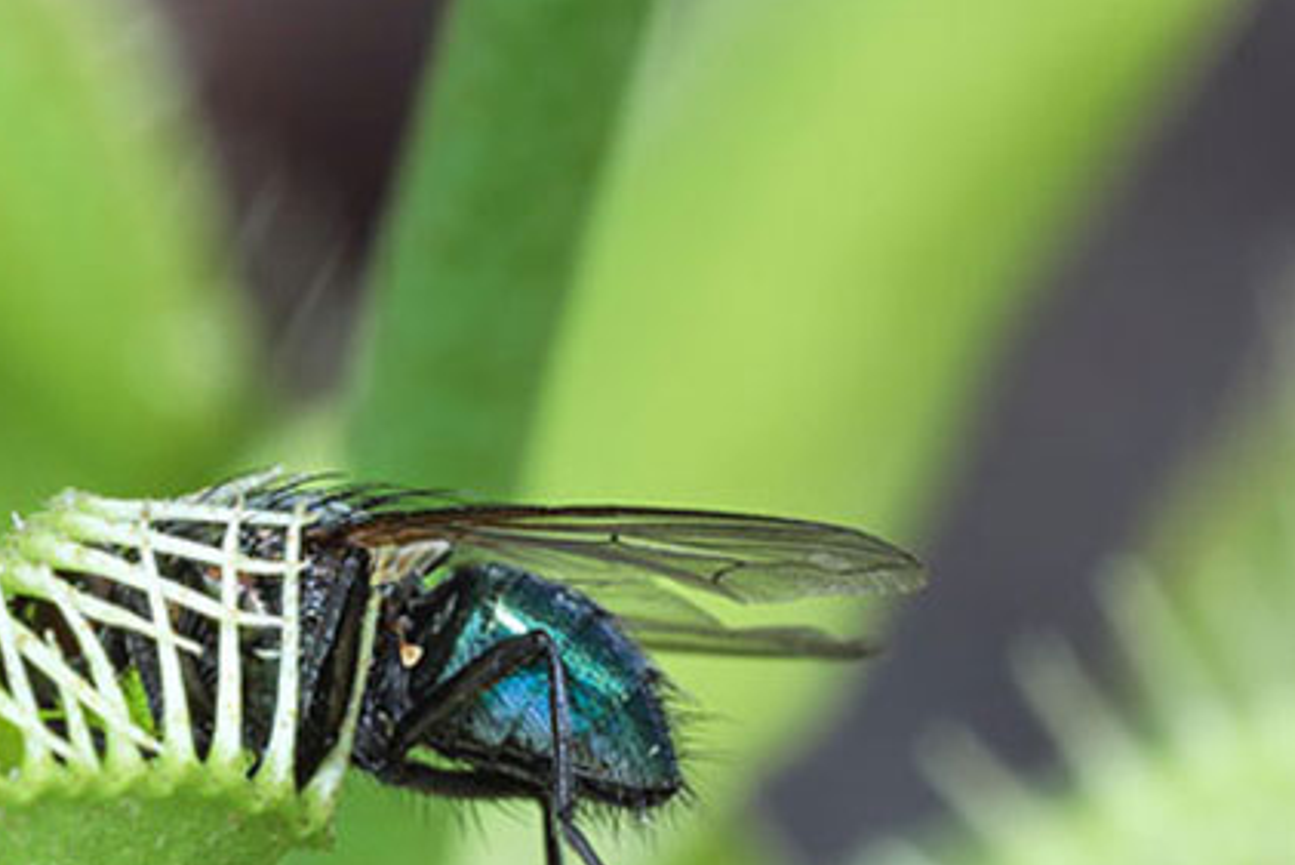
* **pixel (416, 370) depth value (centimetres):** 7.4
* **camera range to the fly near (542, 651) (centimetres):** 6.7
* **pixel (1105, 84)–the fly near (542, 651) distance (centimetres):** 3.7
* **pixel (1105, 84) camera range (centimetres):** 9.8
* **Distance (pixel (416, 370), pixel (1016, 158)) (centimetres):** 2.9
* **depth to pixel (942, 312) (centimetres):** 9.9
